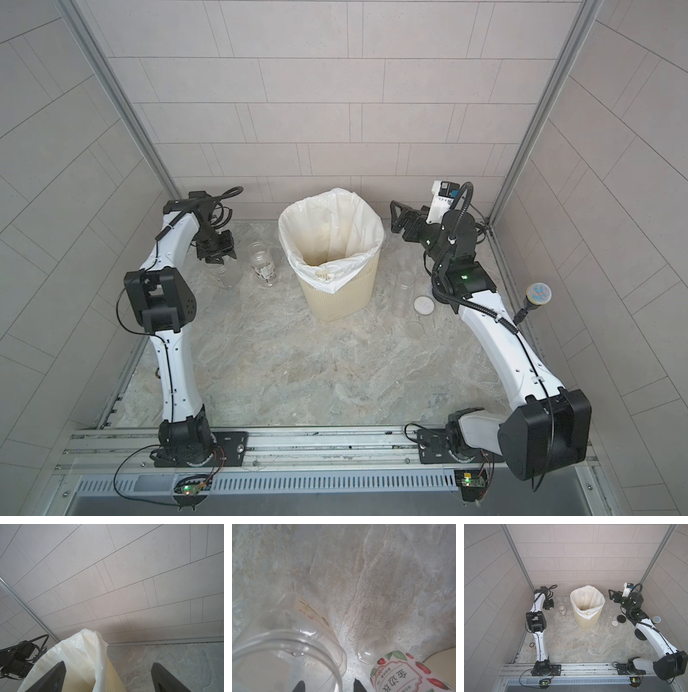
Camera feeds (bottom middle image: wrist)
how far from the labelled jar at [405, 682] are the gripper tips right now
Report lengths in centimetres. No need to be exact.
8 centimetres
